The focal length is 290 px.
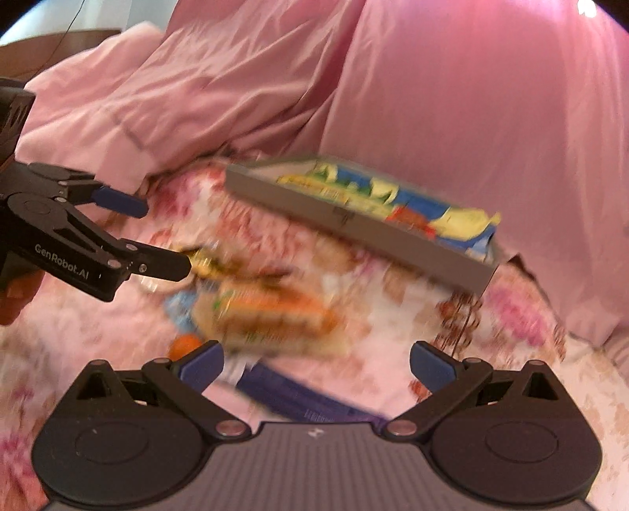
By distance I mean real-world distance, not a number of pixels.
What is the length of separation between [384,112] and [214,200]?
0.340 m

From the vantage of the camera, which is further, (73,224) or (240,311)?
(240,311)

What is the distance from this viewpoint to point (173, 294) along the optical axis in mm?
289

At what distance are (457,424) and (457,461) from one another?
12 millimetres

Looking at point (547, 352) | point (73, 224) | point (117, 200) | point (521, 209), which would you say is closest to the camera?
point (73, 224)

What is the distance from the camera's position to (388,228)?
10.97 inches

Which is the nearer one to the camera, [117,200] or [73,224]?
[73,224]

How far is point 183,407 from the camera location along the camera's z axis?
0.060m

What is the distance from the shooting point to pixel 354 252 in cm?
32.3

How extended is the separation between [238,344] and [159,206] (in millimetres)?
305

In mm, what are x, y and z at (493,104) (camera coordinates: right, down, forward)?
(332, -319, 409)

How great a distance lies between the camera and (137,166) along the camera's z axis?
0.357m

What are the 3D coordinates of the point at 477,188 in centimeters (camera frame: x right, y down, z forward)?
(31.1, -16.3, 48.8)

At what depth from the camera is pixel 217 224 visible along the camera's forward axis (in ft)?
1.250

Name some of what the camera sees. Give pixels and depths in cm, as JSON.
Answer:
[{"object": "orange-and-tan packet", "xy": [271, 311], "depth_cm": 23.8}, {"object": "dark blue packet", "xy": [303, 397], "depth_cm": 22.2}]

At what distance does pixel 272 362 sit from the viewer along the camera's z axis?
0.258 metres

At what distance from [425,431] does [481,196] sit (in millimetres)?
557

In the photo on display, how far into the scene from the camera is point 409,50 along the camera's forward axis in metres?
0.385
